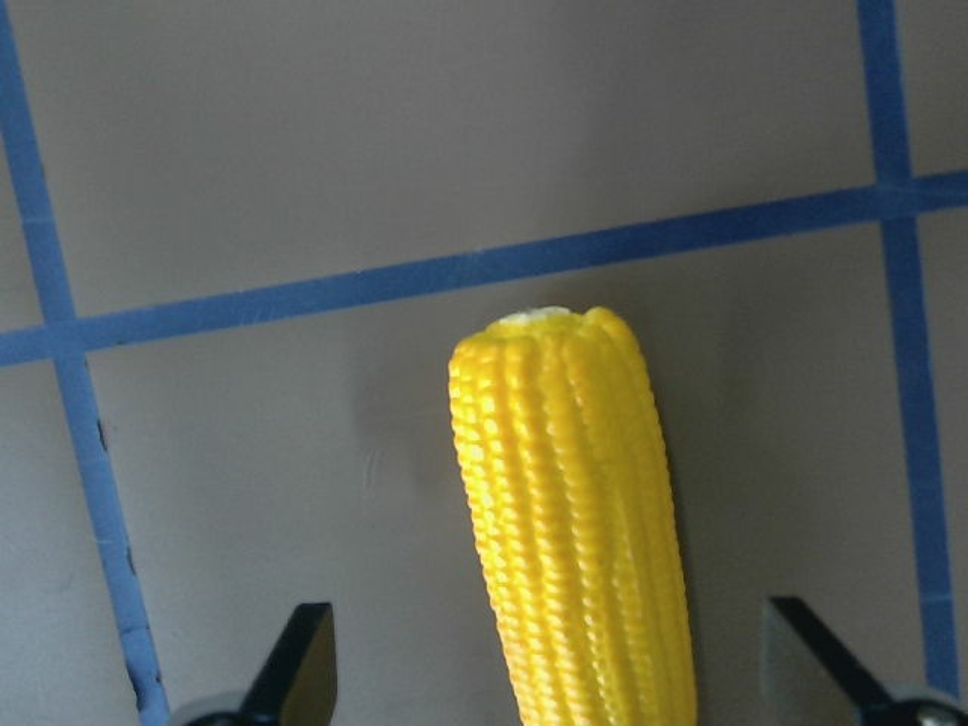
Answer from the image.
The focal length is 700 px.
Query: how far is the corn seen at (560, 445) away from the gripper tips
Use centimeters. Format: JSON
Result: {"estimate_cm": 3.9}
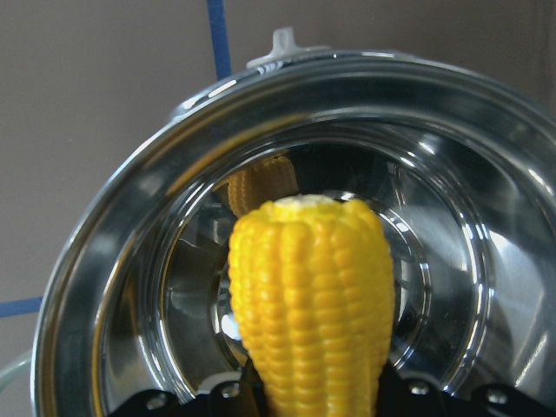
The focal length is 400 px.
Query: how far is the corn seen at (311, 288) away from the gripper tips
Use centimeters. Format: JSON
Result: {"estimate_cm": 5.4}
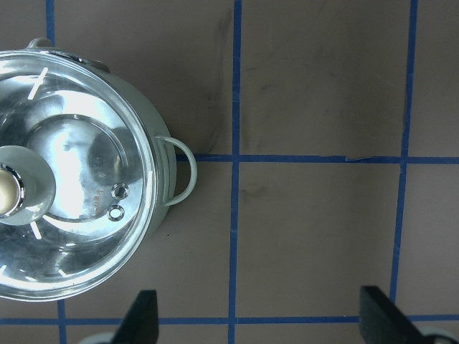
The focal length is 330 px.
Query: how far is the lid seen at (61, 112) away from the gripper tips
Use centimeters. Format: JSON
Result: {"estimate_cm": 33.6}
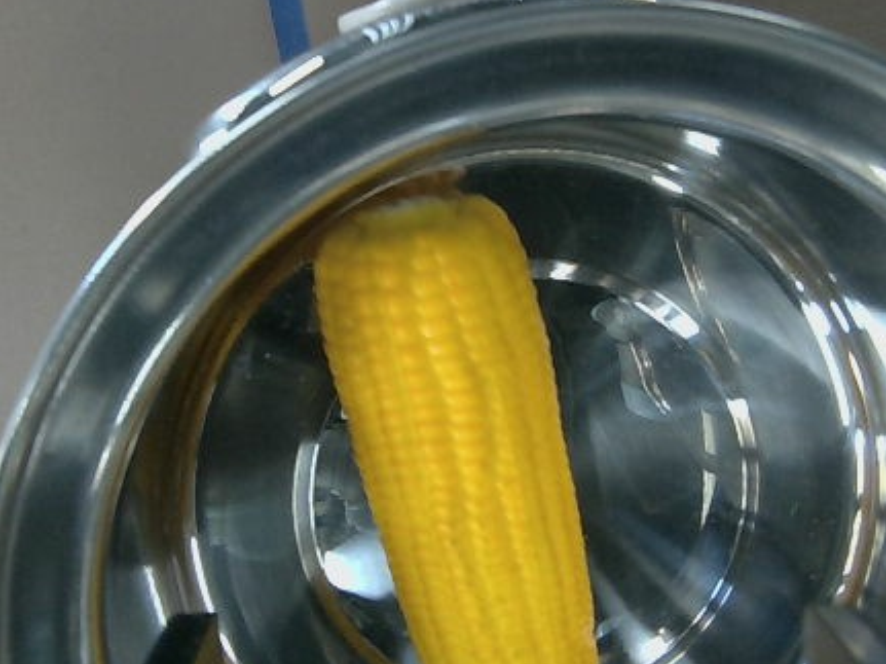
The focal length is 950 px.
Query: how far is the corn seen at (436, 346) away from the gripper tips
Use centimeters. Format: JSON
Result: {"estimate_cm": 6.8}
